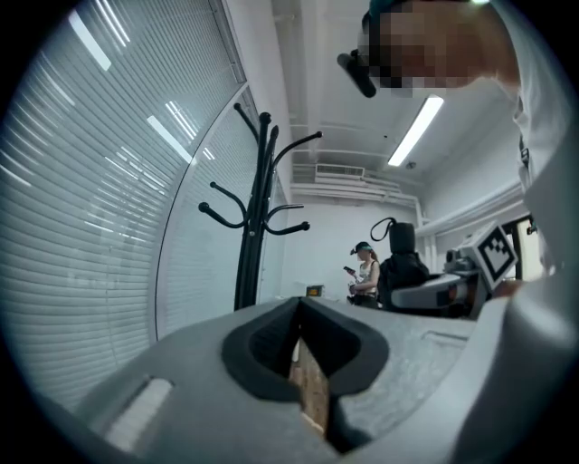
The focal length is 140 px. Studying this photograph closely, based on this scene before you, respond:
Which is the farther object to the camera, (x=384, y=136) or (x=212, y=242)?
(x=384, y=136)

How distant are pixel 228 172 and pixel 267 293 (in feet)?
4.450

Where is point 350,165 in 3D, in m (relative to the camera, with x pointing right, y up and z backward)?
(1.273, 1.434, -2.717)

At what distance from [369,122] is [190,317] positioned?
9.896 feet

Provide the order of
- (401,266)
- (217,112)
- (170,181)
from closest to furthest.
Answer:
(401,266) → (170,181) → (217,112)

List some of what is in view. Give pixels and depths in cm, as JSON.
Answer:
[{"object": "rack", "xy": [257, 209], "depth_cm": 33.3}]

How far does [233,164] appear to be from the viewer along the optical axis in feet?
2.575

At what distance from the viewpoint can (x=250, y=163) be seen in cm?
99.3

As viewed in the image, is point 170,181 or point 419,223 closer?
point 170,181

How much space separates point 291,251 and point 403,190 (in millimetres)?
2896

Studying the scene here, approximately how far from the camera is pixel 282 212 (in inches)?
86.77

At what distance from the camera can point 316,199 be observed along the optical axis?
2.979m

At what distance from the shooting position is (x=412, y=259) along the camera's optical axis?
0.154 m

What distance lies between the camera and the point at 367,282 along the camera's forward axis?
59.14 inches

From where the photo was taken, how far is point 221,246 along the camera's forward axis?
737 millimetres

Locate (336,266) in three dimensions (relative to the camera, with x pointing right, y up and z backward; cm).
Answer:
(82.4, -68.4, -243.6)

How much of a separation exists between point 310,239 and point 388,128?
2456 millimetres

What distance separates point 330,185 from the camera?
254.0cm
